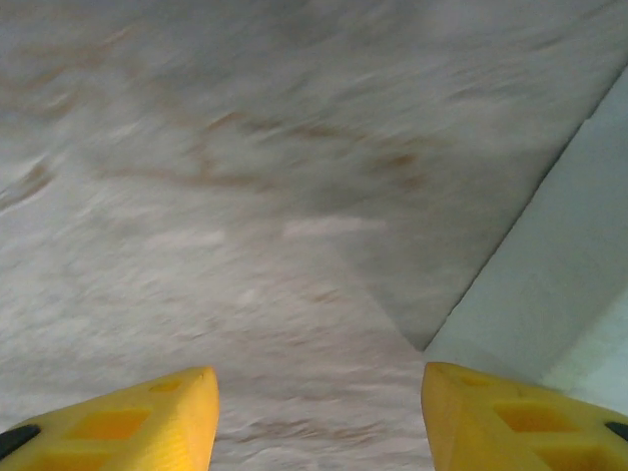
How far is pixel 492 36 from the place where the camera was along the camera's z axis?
85 millimetres

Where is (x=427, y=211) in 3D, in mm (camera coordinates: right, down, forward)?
(31, -6, 106)

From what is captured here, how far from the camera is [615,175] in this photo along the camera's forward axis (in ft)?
0.254

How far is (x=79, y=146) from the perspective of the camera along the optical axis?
0.103 m

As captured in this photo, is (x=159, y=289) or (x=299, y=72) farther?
(x=159, y=289)

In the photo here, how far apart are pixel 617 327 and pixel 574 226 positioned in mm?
23

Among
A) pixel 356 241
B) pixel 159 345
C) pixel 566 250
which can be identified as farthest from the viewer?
pixel 159 345

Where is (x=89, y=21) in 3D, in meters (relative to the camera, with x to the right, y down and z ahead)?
(-0.051, -0.049, 0.088)

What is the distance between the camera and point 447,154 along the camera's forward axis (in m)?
0.098

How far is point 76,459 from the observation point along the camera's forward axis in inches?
2.34

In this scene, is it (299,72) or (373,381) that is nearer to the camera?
(299,72)

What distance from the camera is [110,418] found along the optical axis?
2.84 inches

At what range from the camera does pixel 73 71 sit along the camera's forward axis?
94 millimetres

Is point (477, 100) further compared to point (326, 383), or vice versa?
point (326, 383)

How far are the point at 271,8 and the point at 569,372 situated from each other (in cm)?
9.6

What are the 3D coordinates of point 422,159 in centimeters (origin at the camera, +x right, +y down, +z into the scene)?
(2.7, -1.9, 9.9)

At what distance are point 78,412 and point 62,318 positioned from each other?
7.7cm

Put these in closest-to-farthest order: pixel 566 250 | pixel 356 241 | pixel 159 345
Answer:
pixel 566 250 → pixel 356 241 → pixel 159 345

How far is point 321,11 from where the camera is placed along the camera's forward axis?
85 millimetres

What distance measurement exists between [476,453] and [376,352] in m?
0.067

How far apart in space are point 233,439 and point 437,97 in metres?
0.148

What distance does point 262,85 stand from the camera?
0.304 ft

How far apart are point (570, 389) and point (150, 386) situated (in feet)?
0.274
